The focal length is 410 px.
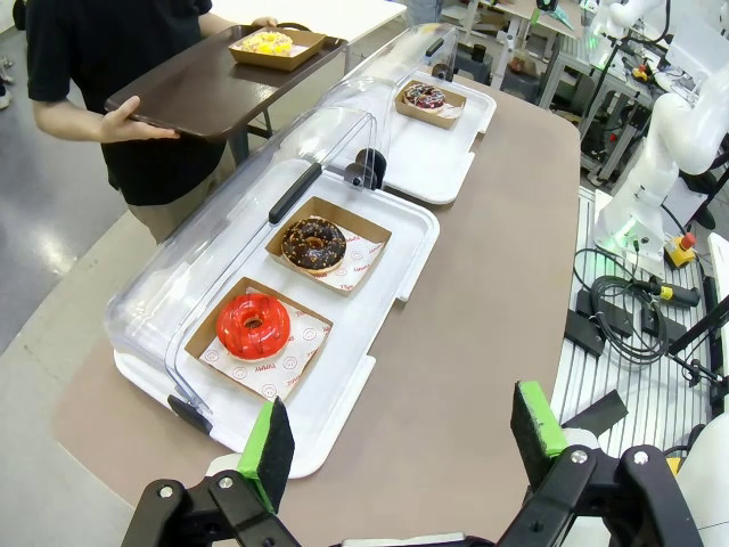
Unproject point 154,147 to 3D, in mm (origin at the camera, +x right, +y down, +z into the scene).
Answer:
(-405, -255, 700)

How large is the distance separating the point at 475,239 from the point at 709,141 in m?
0.559

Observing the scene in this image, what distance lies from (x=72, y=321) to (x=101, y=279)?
9.00 inches

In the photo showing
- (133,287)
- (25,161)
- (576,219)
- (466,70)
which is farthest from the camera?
(466,70)

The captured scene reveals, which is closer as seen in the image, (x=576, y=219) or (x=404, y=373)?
(x=404, y=373)

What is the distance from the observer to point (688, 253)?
87.3cm

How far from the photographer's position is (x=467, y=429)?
1.612ft

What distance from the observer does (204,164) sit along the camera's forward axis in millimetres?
834

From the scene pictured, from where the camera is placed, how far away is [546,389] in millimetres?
535

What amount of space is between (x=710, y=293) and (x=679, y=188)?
1.292 m

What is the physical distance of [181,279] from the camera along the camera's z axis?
1.212 feet

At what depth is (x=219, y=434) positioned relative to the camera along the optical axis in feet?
1.412

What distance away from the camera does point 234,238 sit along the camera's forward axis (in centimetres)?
40.1

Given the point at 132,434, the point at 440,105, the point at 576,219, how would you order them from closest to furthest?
1. the point at 132,434
2. the point at 576,219
3. the point at 440,105

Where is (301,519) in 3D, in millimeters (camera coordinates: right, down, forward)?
(-70, 268, 405)

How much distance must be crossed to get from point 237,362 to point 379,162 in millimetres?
383

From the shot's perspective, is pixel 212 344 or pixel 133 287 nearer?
pixel 133 287

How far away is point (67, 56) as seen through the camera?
1.601ft

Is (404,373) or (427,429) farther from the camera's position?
(404,373)

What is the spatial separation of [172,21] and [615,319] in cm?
107.1

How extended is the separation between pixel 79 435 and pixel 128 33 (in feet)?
2.069

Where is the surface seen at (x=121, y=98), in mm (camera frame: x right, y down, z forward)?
(-392, -292, 541)

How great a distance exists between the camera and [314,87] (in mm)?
2407
